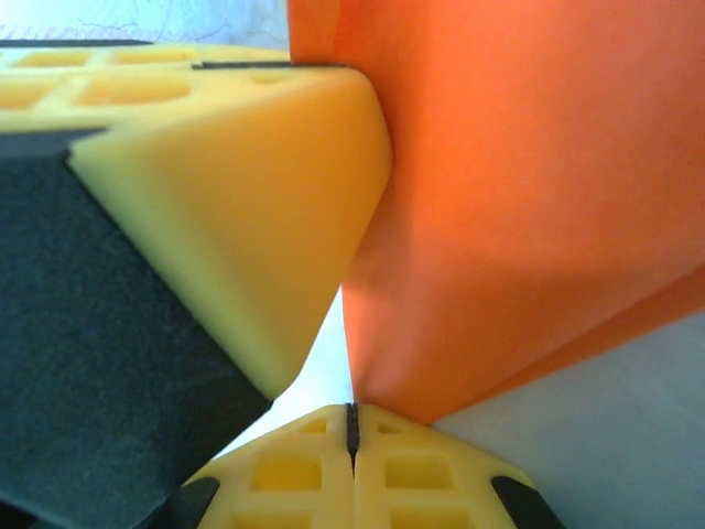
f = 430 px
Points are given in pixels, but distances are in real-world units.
distance between the spot at pixel <355, 443> and the spot at pixel <136, 46> - 7.1 cm
camera-to-spot at pixel <412, 252> distance - 6.5 cm
straight-line distance the spot at pixel <423, 485> to the spot at pixel <500, 403> - 1.9 cm
the spot at pixel <500, 403> depth from viewpoint - 6.5 cm
